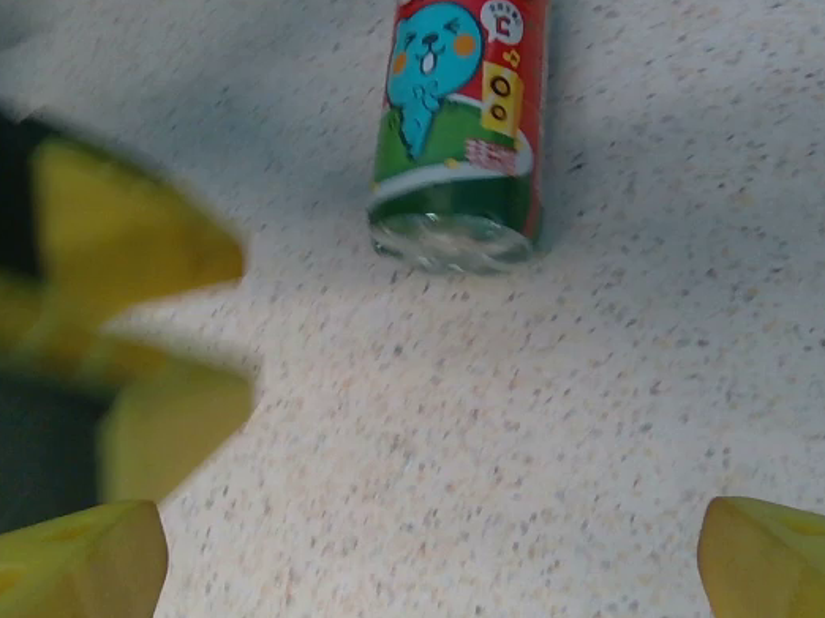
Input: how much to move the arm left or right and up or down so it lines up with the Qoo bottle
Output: 1.0 cm right; 4.5 cm up
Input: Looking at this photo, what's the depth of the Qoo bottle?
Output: 20.2 cm
